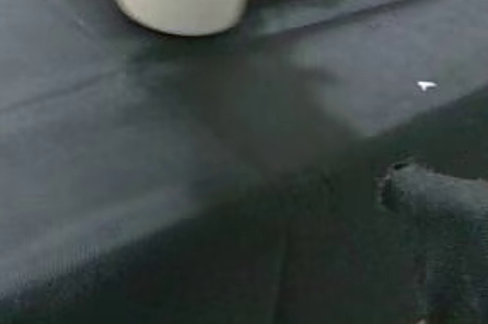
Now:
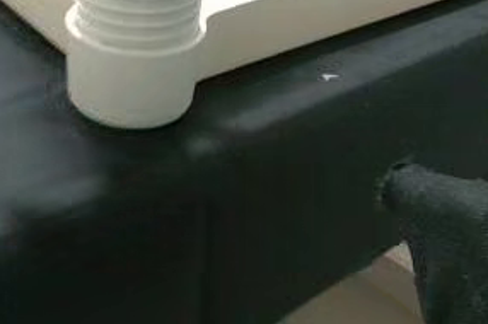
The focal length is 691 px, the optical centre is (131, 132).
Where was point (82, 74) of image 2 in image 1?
moved
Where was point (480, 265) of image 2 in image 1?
on the gripper
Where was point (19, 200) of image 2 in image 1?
[72, 234]
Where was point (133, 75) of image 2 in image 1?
moved
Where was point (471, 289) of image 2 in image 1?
on the gripper
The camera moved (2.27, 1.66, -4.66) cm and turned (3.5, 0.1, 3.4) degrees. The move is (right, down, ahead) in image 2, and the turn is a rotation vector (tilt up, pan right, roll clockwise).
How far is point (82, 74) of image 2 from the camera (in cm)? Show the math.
In image 1: it moved, so can't triangulate
Depth ≈ 25.5 cm
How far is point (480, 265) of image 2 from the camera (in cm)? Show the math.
In image 1: it moves with the camera, so can't triangulate
Depth ≈ 8.1 cm
